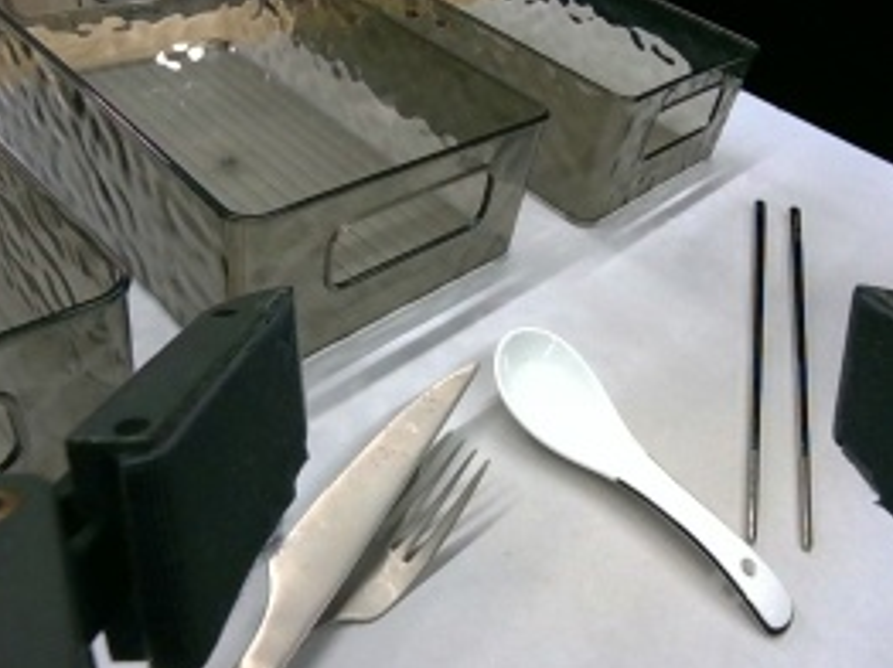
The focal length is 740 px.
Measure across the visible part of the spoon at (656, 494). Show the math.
Physical size: about 13.4 cm
Edges: (501, 339), (786, 624)
Apparent size = sqrt((786 - 501)^2 + (624 - 339)^2) = 403 px
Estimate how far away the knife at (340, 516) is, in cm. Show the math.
Physical size: about 1.8 cm
Edges: (318, 502), (369, 536)
Apparent size = sqrt((369 - 318)^2 + (536 - 502)^2) = 61 px
Depth = focal length * physical size / apparent size = 740 * 1.8 / 61 = 21.8 cm
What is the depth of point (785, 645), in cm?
23.3
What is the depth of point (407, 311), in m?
0.315
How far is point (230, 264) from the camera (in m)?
0.234
